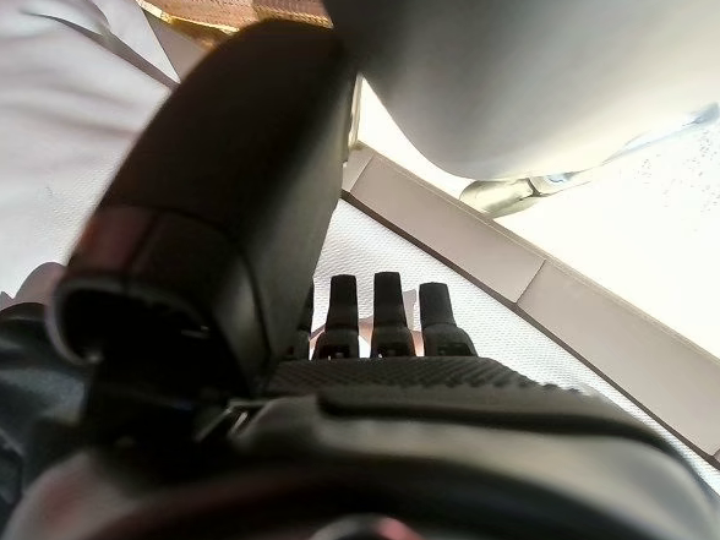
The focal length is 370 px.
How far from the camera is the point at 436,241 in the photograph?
0.483 meters

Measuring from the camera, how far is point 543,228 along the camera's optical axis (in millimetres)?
542

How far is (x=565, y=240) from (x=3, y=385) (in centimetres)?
61.7

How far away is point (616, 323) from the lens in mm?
448

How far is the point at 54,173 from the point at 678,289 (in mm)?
762

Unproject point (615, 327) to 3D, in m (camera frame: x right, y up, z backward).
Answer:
(0.295, -0.066, -0.449)

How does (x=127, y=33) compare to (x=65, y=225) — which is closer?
(x=65, y=225)

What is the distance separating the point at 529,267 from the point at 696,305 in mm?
246

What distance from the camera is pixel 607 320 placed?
449 mm

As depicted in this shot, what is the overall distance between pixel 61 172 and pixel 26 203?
4.6 cm

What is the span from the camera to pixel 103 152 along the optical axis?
37.4 centimetres

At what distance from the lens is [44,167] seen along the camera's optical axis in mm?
364

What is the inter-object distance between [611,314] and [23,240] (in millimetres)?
632

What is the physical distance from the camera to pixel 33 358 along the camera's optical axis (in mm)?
232

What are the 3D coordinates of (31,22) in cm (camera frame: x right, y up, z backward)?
(-44.4, 33.5, -46.2)

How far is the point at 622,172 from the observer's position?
1.680 feet

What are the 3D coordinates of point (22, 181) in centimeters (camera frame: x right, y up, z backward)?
(-34.6, 9.1, -35.7)

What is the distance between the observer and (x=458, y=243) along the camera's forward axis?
1.578ft

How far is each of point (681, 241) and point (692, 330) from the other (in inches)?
4.67
